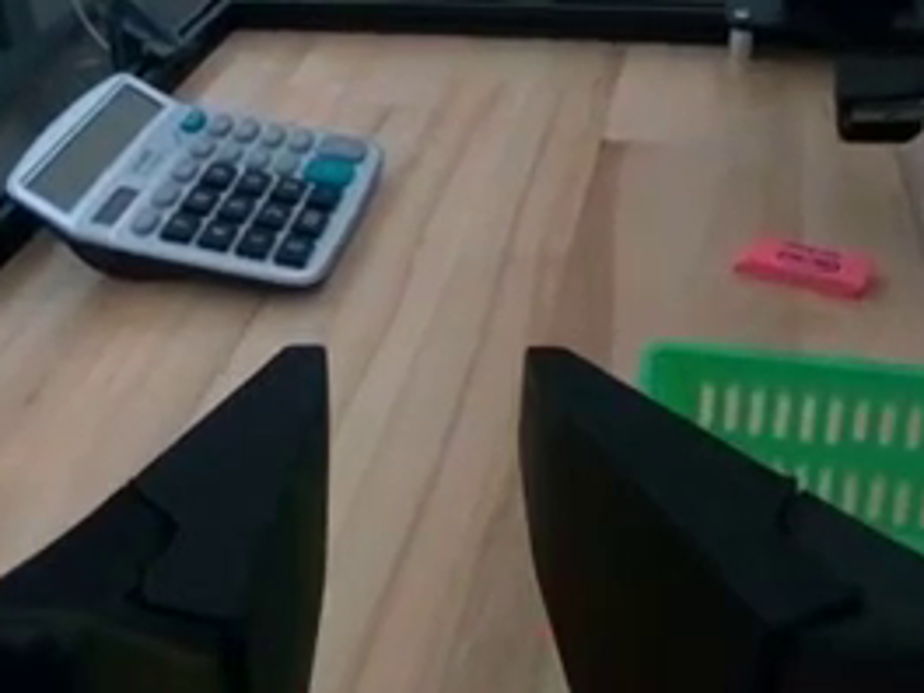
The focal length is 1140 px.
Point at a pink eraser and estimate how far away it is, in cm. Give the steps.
Location: (834, 271)
Opposite edges: (742, 253), (872, 279)
Apparent size = √((872 - 742)² + (279 - 253)²) = 133 px
Actual size ≈ 4.8 cm
Distance = focal length × actual size / apparent size = 1140 × 4.8 / 133 = 41.1 cm
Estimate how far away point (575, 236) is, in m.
0.483
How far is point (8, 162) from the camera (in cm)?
241.3
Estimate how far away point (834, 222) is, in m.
0.470
